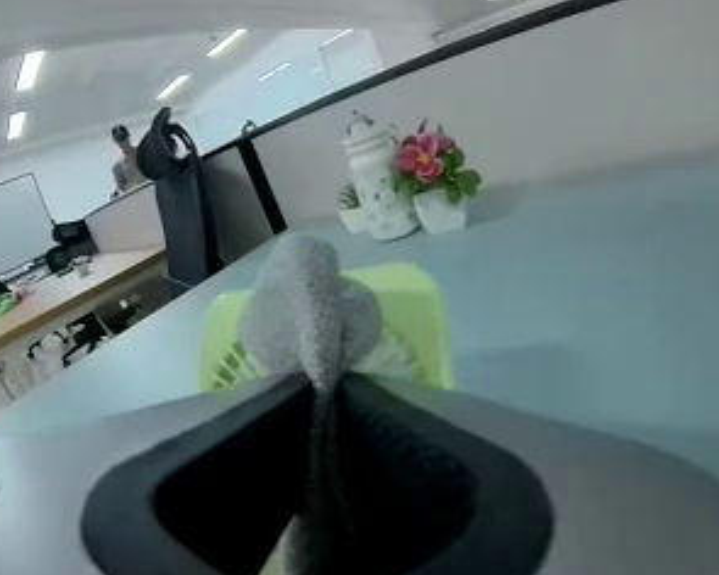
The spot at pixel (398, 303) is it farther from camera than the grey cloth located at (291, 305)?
Yes

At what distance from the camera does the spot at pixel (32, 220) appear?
301 cm

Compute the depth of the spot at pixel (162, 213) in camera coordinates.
109 cm

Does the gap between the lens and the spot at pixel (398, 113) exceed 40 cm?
Yes

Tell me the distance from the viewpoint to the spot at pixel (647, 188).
38 cm

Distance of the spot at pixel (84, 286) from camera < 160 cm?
Yes

